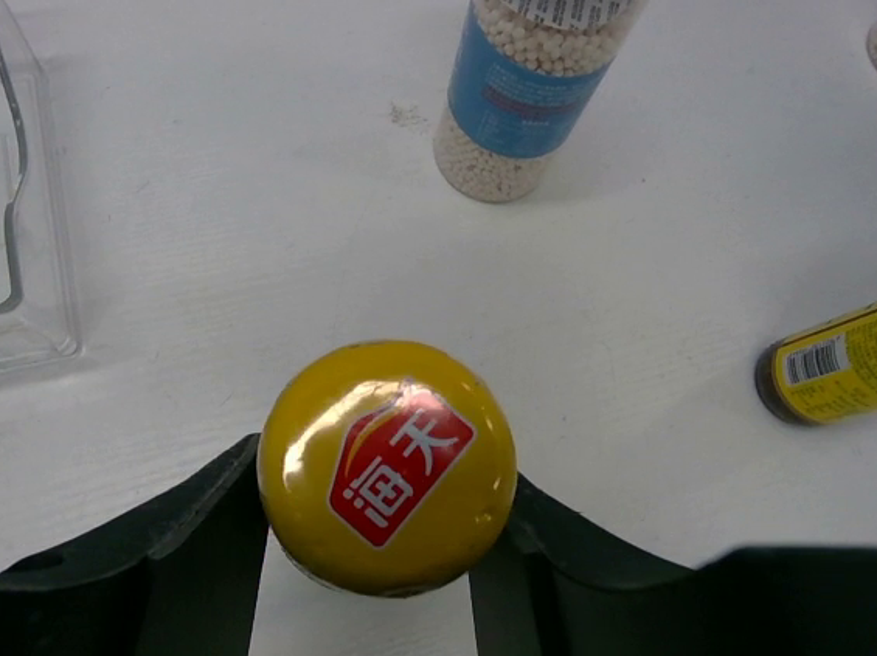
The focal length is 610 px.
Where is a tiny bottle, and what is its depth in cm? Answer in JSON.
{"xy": [826, 372], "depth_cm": 24.5}
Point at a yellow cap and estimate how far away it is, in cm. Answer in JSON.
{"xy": [388, 473], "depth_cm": 9.3}
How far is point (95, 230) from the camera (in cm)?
27.5
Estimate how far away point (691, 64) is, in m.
0.33
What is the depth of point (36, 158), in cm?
28.1
